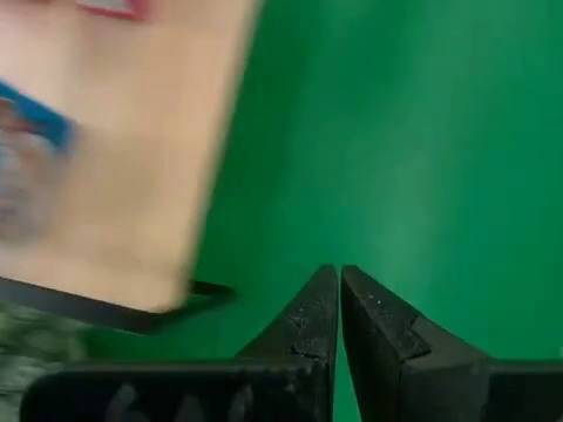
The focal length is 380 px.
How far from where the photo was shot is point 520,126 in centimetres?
34.6

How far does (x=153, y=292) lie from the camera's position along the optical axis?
0.209 metres

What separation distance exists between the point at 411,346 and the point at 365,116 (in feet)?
1.077

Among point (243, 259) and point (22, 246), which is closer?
point (22, 246)

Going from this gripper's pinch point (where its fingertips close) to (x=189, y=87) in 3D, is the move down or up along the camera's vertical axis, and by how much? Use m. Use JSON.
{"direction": "up", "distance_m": 0.093}

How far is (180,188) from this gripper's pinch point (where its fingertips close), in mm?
135

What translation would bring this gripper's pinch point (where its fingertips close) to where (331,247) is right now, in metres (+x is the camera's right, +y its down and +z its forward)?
(0.030, 0.014, 0.238)

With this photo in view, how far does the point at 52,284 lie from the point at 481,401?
23.3cm

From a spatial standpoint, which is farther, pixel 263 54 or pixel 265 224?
pixel 263 54

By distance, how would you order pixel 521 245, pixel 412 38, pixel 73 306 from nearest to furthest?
pixel 73 306
pixel 521 245
pixel 412 38

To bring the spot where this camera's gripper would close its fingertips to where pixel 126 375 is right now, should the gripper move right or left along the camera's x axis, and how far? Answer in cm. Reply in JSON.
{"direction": "left", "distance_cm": 3.1}

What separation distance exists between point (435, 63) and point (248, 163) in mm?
209

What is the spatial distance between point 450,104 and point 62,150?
0.324m

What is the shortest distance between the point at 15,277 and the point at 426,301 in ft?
0.989

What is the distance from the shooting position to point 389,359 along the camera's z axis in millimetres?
61

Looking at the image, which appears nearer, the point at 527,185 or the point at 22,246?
the point at 22,246

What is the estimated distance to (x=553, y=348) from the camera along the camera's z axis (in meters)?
0.312

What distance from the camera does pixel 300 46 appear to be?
1.254ft

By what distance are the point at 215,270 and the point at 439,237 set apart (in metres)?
0.208

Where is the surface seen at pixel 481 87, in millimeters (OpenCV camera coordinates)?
(194, -120, 356)

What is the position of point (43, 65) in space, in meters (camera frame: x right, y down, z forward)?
(-0.144, -0.089, 0.238)

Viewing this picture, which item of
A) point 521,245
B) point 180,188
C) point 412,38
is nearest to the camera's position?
point 180,188

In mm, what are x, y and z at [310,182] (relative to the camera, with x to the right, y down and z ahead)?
(28, -27, 358)

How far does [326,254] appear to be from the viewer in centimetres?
34.6

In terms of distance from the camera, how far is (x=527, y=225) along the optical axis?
0.330 m

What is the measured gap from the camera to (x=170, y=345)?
348mm

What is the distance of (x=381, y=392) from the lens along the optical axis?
6.6cm
